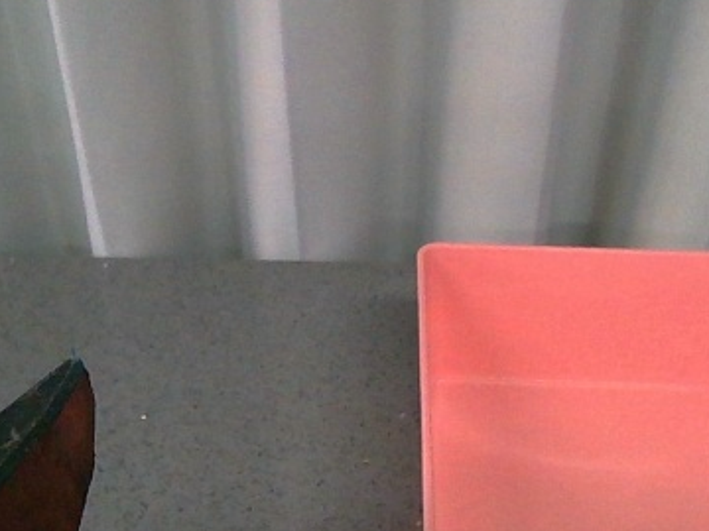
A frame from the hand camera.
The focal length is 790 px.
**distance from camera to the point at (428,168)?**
About 64.9cm

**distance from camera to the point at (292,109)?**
About 58.0cm

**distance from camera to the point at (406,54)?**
About 60.0cm

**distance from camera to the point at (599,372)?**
About 52.7cm

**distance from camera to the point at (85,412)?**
About 9.8cm

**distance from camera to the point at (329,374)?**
About 54.1cm

